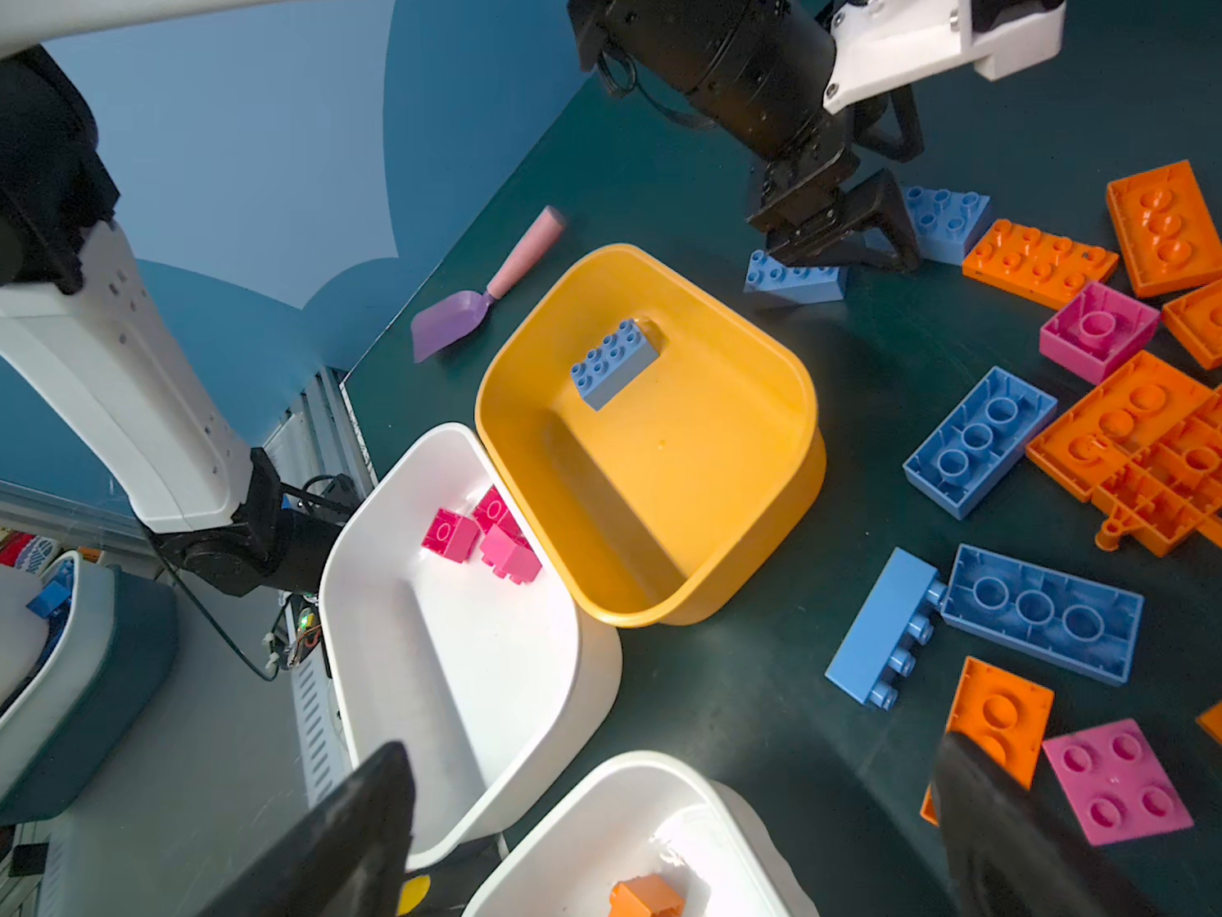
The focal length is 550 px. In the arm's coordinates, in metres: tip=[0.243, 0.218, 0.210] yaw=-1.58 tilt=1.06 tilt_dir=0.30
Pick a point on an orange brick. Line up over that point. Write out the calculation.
Orange brick: pixel (997, 715)
Going straight down, the gripper lands at: (865, 777)
Offset right in the image ≈ 0.058 m
Offset up in the image ≈ 0.020 m
Image right, in the arm's axes = (cos(yaw), sin(yaw)) = (cos(-1.58), sin(-1.58)) = (-0.009, -1.000)
Image up, in the arm's axes = (-sin(yaw), cos(yaw)) = (1.000, -0.009)
Move = offset right × image right + offset up × image up = 0.058 × (-0.009, -1.000) + 0.020 × (1.000, -0.009) = (0.019, -0.058) m
New position = tip + move = (0.243, 0.218) + (0.019, -0.058) = (0.262, 0.160) m
Length of the move = √(0.019² + (-0.058)²) = 0.061 m
Lined up before the move (within 0.02 m)? 0.061 ≥ 0.02, so no
